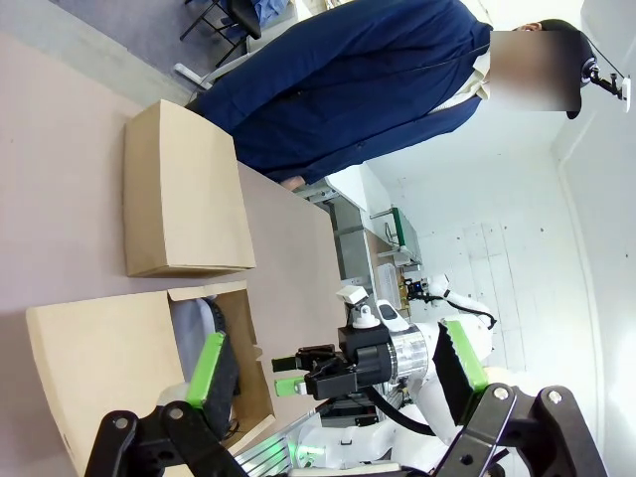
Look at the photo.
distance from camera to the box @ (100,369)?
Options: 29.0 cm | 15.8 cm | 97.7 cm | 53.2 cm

29.0 cm

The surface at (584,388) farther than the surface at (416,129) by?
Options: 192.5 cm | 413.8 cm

192.5 cm

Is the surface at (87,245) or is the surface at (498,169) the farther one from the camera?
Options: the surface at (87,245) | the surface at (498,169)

the surface at (498,169)

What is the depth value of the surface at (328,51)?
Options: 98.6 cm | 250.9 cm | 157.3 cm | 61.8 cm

61.8 cm

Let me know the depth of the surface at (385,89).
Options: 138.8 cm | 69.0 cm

69.0 cm

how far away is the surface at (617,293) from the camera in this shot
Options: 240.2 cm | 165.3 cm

240.2 cm

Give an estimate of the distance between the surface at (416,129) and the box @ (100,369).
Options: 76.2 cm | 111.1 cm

76.2 cm

